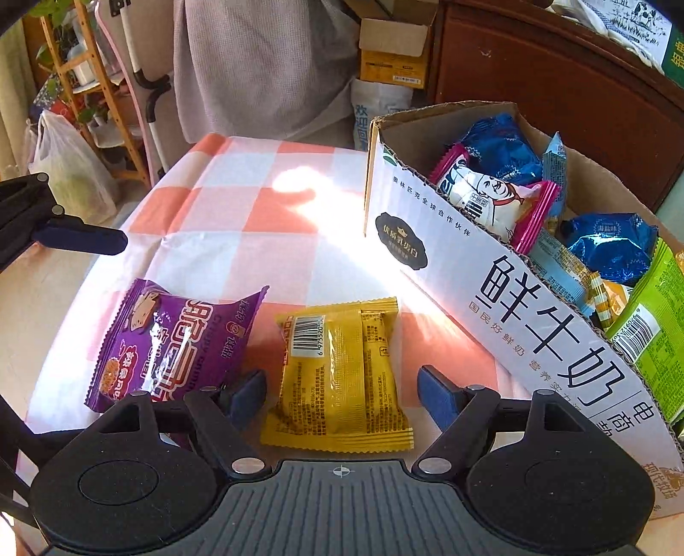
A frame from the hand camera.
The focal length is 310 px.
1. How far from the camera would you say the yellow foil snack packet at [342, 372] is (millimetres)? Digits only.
142
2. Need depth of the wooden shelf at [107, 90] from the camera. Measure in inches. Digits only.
17.6
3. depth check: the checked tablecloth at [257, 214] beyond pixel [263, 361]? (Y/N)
Y
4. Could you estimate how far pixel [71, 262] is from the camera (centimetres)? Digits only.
64.4
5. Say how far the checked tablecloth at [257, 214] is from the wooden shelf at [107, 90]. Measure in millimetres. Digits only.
640
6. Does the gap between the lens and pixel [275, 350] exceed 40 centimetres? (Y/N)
N
